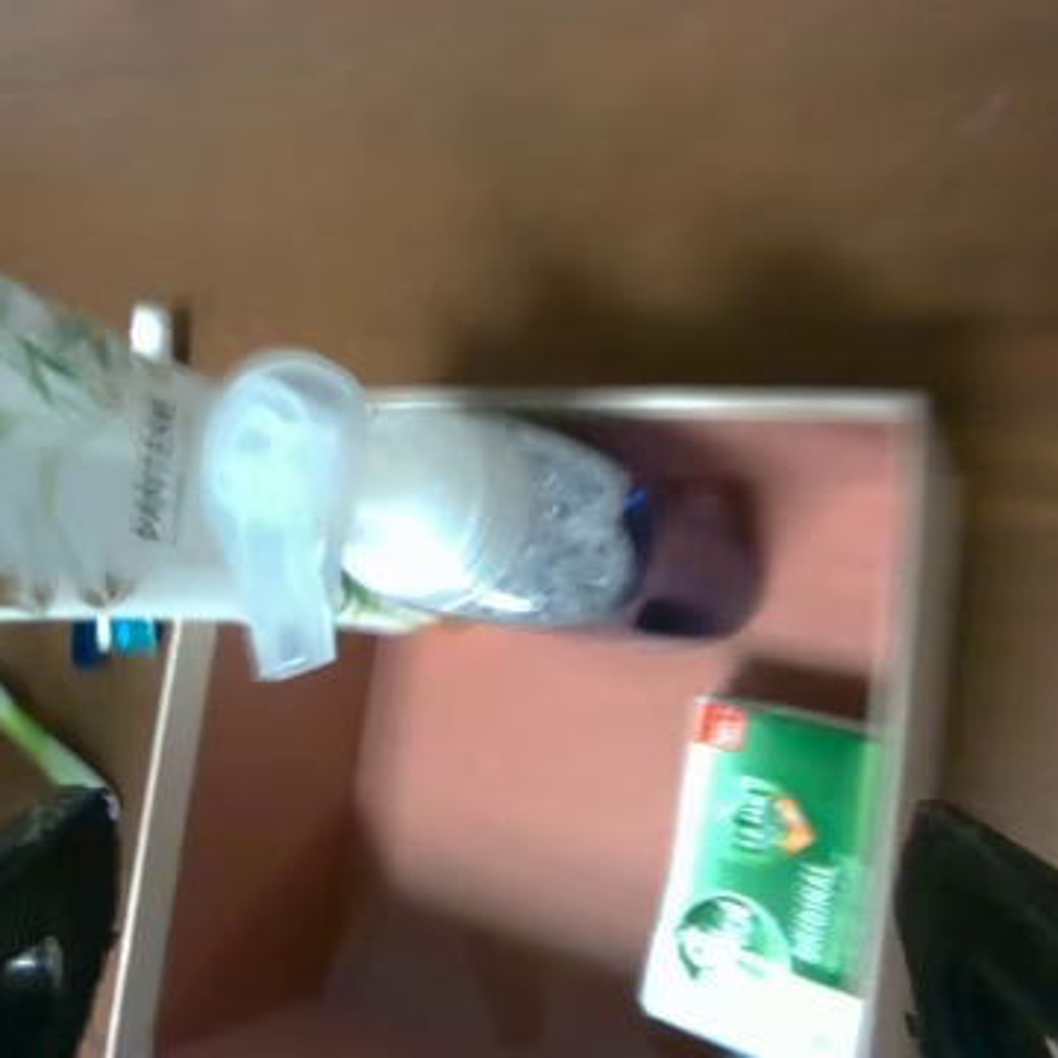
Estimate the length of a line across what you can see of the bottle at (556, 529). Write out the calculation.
Physical span ≈ 4.1 cm
Edge pixels: (540, 627), (572, 439)
Span in the image = sqrt((572 - 540)^2 + (627 - 439)^2) = 191 px
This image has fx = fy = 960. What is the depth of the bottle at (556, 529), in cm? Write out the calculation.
Distance = focal length * physical span / span in the image = 960 * 4.1 / 191 = 20.6 cm
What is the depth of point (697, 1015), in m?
0.239
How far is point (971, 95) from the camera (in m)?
0.273
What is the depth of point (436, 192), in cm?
36.7
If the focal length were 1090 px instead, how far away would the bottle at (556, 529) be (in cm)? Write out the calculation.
Distance = focal length * physical span / span in the image = 1090 * 4.1 / 191 = 23.4 cm
